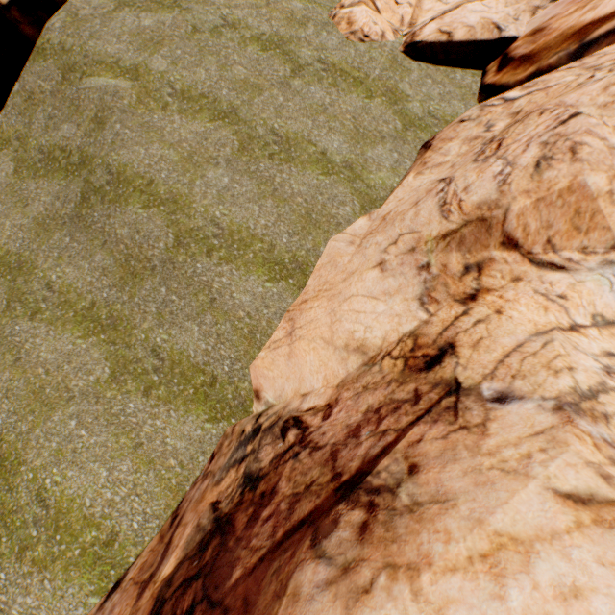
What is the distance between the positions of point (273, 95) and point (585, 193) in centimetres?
778

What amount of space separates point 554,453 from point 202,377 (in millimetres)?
5799

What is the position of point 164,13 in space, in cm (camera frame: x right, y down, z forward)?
(-449, -924, 968)

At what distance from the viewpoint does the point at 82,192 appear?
7941mm

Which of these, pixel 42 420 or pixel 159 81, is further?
pixel 159 81

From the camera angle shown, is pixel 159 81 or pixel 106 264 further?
pixel 159 81

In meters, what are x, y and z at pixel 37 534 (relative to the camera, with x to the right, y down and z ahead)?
(-4.54, 3.83, 5.18)

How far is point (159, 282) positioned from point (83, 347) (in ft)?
6.97

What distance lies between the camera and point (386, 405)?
405 centimetres

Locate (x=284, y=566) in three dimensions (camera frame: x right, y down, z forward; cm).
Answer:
(-17, 193, 229)

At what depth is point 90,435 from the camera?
581 cm

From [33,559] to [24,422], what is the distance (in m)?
2.33

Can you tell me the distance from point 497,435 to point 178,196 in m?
7.70

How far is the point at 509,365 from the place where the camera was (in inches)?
136

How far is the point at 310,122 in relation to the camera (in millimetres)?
8250

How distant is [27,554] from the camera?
508 cm

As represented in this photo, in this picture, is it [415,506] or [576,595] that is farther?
[415,506]

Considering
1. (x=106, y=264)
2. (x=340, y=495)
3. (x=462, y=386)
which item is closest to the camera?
(x=340, y=495)

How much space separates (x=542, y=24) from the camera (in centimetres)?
843

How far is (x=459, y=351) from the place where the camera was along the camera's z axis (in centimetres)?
401

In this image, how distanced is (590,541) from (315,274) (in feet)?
18.7

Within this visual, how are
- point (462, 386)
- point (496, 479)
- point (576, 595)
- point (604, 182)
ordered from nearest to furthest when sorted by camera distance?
point (576, 595) < point (496, 479) < point (462, 386) < point (604, 182)

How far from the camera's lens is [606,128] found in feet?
14.3
